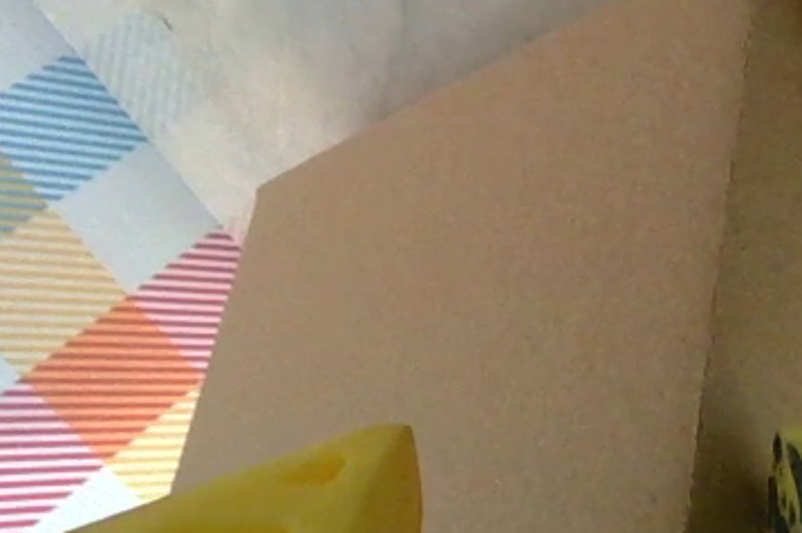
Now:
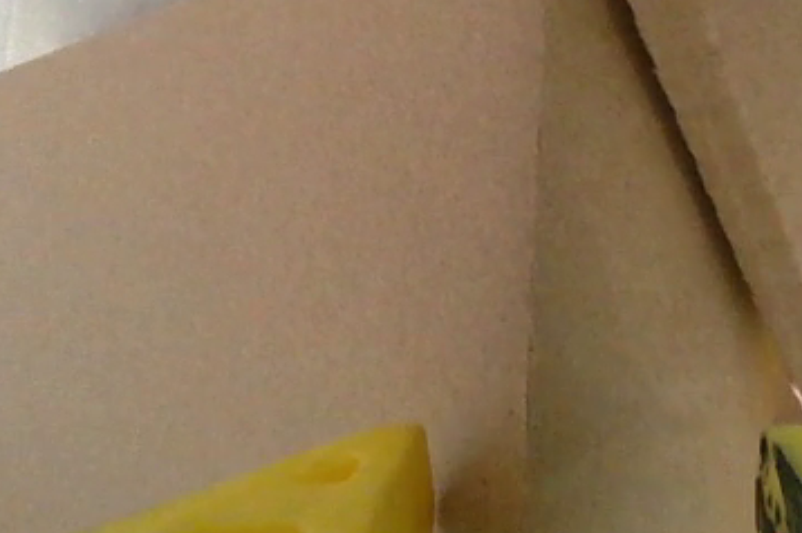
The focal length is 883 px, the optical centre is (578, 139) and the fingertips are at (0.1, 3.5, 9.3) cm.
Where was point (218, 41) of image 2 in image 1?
[469, 118]
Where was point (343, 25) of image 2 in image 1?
[572, 94]
